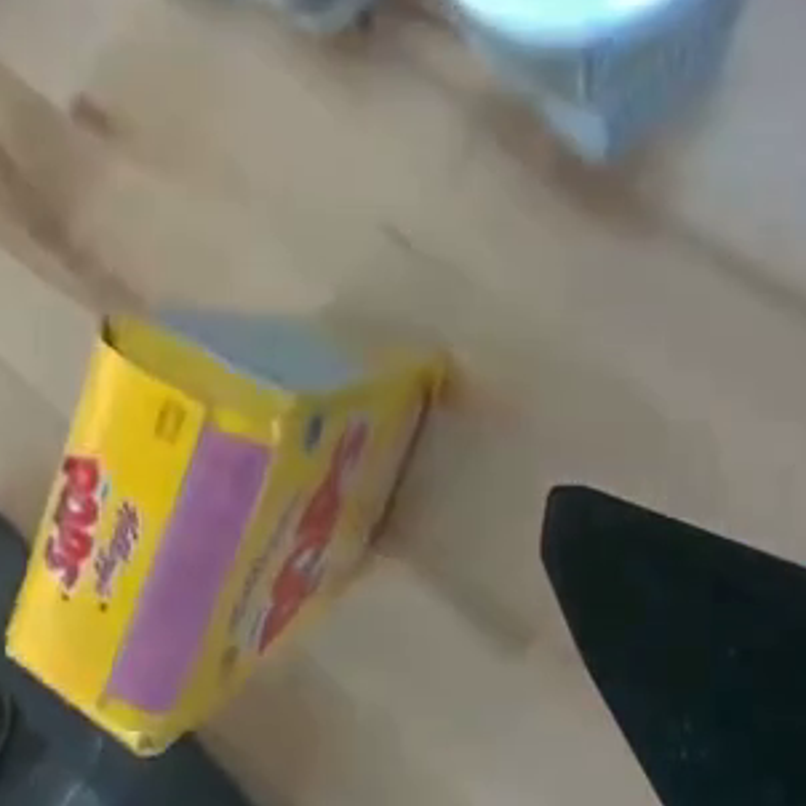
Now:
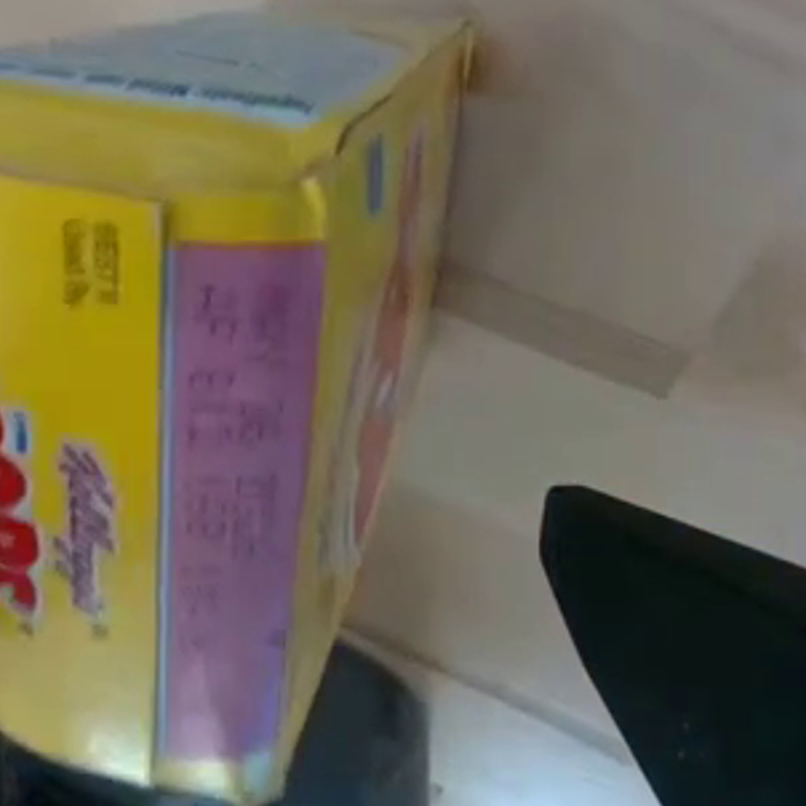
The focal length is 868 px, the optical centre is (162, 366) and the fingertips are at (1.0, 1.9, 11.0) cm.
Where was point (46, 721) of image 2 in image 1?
[55, 658]
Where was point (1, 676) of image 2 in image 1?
[41, 623]
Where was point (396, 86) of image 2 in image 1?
[340, 390]
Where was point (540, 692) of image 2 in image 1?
out of view
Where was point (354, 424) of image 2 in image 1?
[275, 562]
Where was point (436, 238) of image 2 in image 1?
[378, 497]
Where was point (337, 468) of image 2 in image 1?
[250, 575]
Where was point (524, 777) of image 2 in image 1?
out of view
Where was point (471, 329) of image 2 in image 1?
[391, 564]
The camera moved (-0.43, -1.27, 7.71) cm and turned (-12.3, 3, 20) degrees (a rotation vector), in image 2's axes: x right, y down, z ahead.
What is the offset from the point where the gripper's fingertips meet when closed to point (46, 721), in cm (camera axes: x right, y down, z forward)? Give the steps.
Match in image 1: (55, 658)
Lens distortion: small
Without the rotation = (55, 658) rotated by (12.3, -3, -20) degrees = (86, 492)
Parallax in y = 492 − 721 = -229 px
Pixels from centre = 492 − 366 = 126 px
Depth = (focal length × move down − pixels from centre × move ahead) ÷ parallax = (868 × (-1.27) − 126 × 7.71) ÷ (-229) = (-1102.36 − 971.46) ÷ (-229) = -2073.82 ÷ (-229) = 9.1 cm
Right of the camera = (x − centre x) × depth ÷ focal length = (46 − 162) × 9.1 ÷ 868 = -1.2 cm
Down from the camera = (y − centre y) × depth ÷ focal length = (721 − 366) × 9.1 ÷ 868 = 3.7 cm
From the fingertips = (right, down, depth) − fingertips = (-1.2, 3.7, 9.1) − (1.0, 1.9, 11.0) = (-2.2, 1.8, -1.9) cm
Would closing now pinch that exact spot? maybe
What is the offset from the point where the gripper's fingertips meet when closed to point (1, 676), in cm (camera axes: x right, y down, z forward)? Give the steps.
Match in image 1: (41, 623)
Lens distortion: small
Without the rotation = (41, 623) rotated by (12.3, -3, -20) degrees = (62, 466)
Parallax in y = 466 − 676 = -210 px
Pixels from centre = 466 − 366 = 100 px
Depth = (focal length × move down − pixels from centre × move ahead) ÷ parallax = (868 × (-1.27) − 100 × 7.71) ÷ (-210) = (-1102.36 − 771) ÷ (-210) = -1873.36 ÷ (-210) = 8.9 cm
Right of the camera = (x − centre x) × depth ÷ focal length = (1 − 162) × 8.9 ÷ 868 = -1.7 cm
Down from the camera = (y − centre y) × depth ÷ focal length = (676 − 366) × 8.9 ÷ 868 = 3.2 cm
From the fingertips = (right, down, depth) − fingertips = (-1.7, 3.2, 8.9) − (1.0, 1.9, 11.0) = (-2.7, 1.3, -2.1) cm
Would closing now pinch that exact spot? maybe
